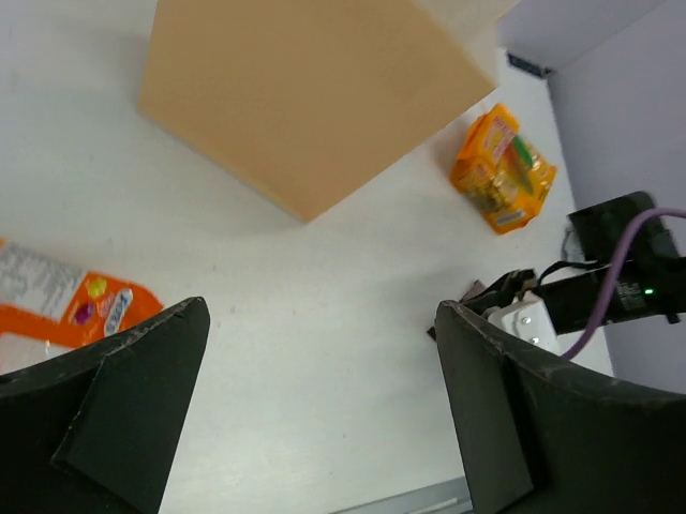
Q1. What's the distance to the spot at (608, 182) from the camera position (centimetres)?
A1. I'd say 77.4cm.

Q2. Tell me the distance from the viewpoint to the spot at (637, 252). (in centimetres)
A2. The depth is 38.5cm.

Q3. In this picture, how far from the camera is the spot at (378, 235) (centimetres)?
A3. Roughly 52.8cm from the viewpoint.

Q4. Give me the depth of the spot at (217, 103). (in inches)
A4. Somewhere near 14.3in.

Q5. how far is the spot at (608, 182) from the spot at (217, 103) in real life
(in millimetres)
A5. Around 736mm.

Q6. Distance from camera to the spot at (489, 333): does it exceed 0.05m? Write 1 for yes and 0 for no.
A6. 1

